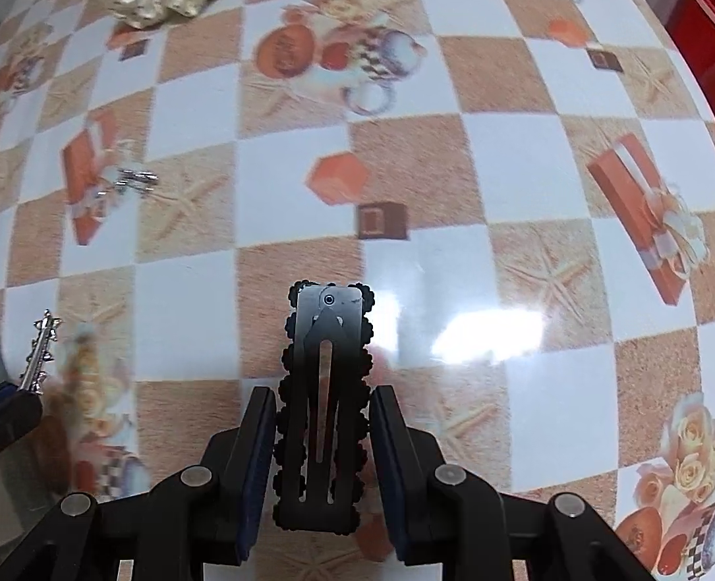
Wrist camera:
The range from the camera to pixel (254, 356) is 193 millimetres.
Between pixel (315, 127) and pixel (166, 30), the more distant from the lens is pixel (166, 30).
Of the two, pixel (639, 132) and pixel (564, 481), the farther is pixel (639, 132).
